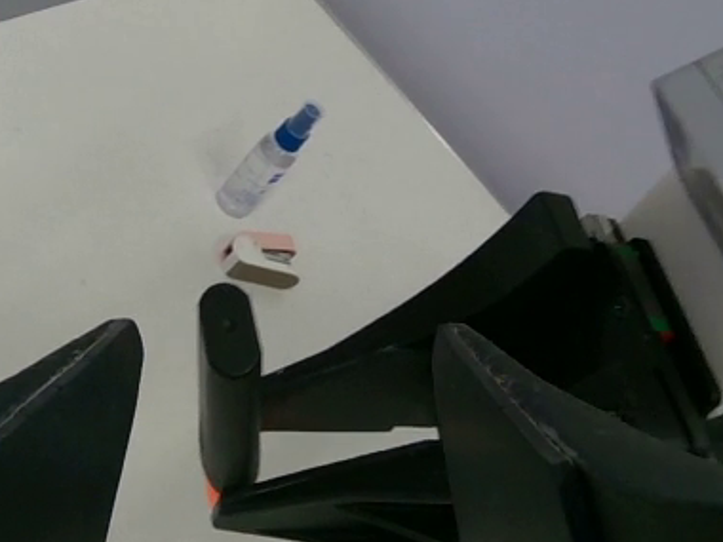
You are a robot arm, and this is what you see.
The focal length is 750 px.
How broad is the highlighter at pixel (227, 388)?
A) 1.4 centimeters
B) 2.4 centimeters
A
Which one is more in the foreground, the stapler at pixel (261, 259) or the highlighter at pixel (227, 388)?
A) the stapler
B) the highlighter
B
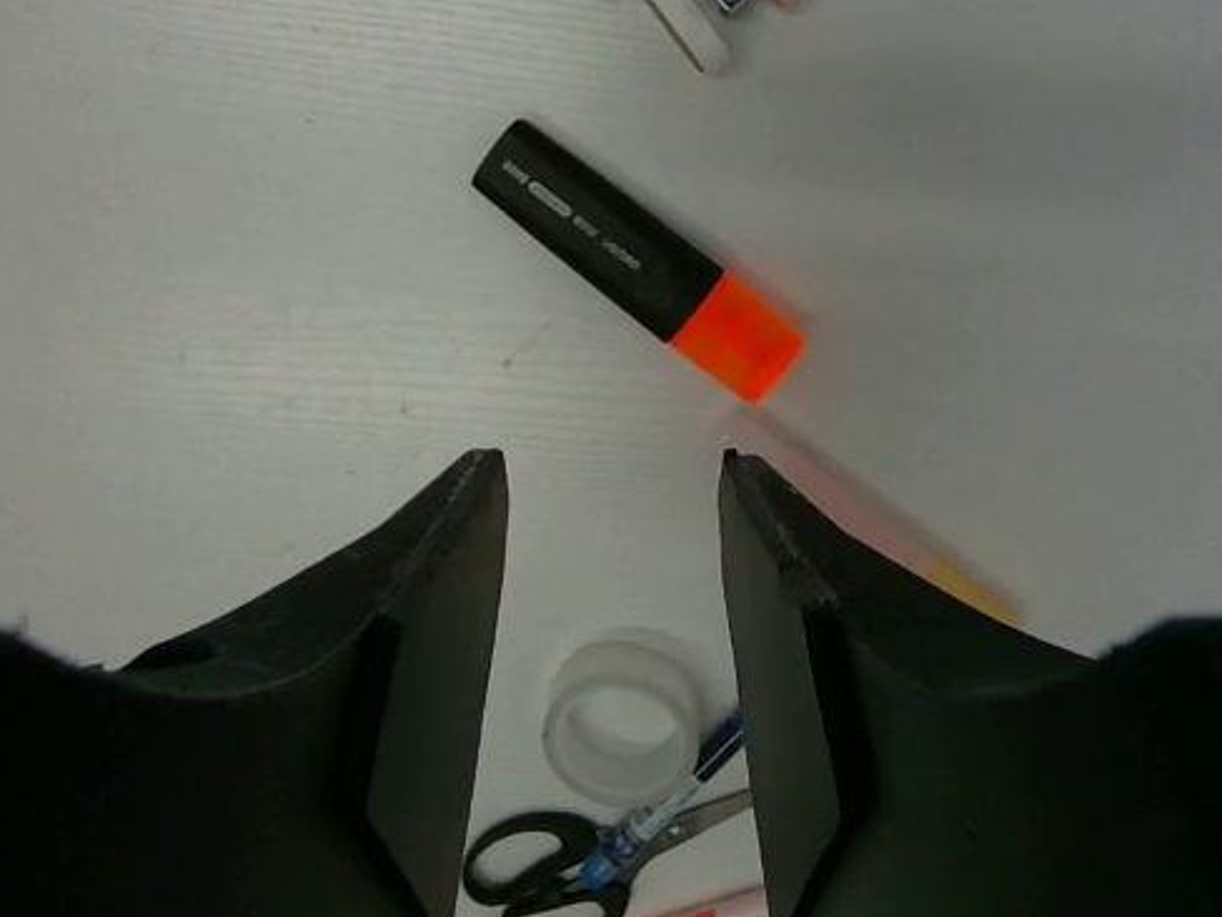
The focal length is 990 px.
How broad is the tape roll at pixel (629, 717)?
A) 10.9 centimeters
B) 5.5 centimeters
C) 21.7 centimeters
B
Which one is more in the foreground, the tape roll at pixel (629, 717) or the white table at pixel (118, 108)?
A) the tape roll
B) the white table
B
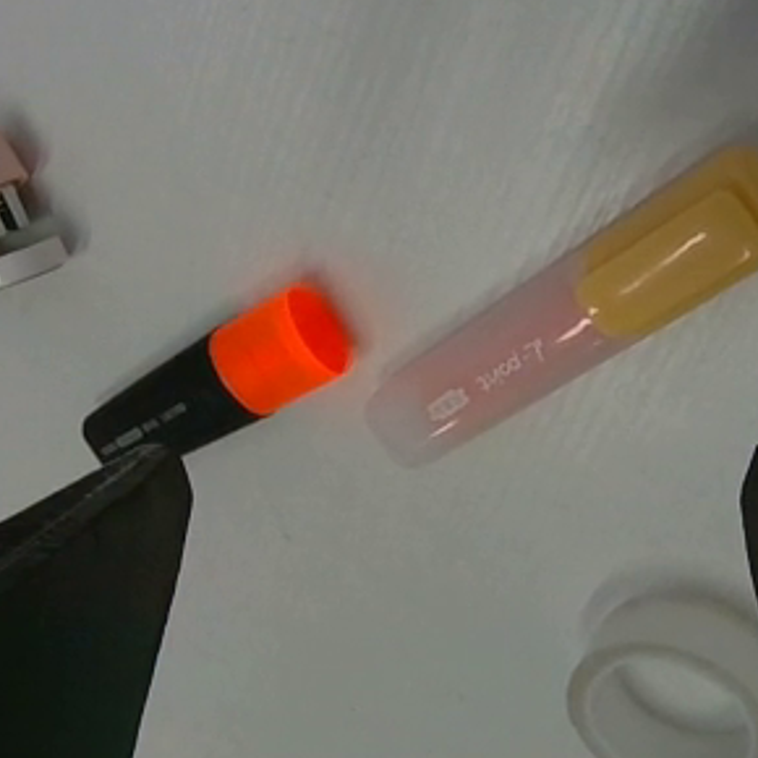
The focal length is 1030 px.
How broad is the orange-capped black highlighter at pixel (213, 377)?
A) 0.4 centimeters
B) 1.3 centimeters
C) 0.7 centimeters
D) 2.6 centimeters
D
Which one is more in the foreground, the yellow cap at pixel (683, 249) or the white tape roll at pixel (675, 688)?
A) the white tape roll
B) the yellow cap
B
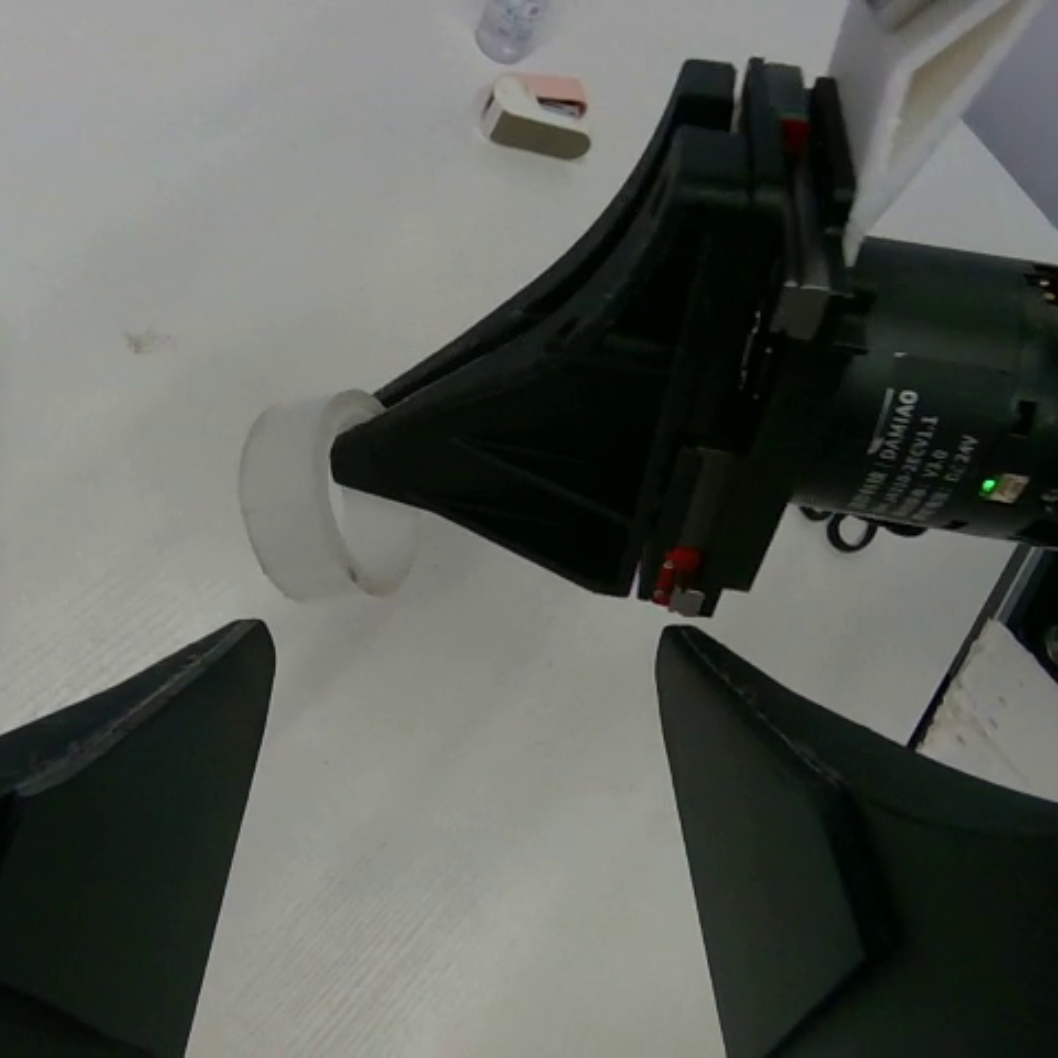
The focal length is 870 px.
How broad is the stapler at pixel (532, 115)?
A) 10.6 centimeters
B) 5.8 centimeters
B
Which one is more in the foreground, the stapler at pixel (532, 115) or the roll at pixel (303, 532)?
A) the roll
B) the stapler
A
